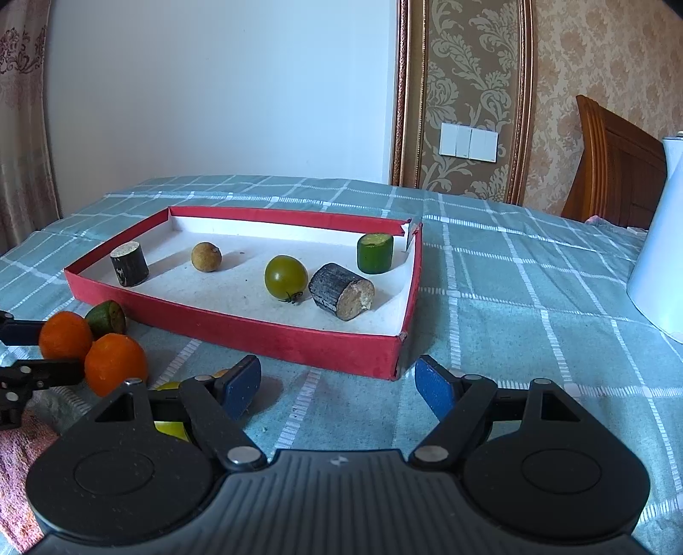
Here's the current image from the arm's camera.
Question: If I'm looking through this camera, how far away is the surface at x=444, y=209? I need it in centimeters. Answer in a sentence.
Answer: Looking through the camera, the surface at x=444, y=209 is about 49.5 cm away.

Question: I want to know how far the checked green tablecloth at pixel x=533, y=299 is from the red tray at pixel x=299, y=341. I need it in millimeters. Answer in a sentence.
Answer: The 3D distance between the checked green tablecloth at pixel x=533, y=299 and the red tray at pixel x=299, y=341 comes to 233 mm.

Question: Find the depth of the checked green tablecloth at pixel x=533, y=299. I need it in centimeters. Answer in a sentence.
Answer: The depth of the checked green tablecloth at pixel x=533, y=299 is 27.1 cm.

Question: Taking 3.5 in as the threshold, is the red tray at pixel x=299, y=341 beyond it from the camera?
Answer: yes

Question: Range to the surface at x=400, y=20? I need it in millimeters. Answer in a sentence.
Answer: From the lens, the surface at x=400, y=20 is about 588 mm away.

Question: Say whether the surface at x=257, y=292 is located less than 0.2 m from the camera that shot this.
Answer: no

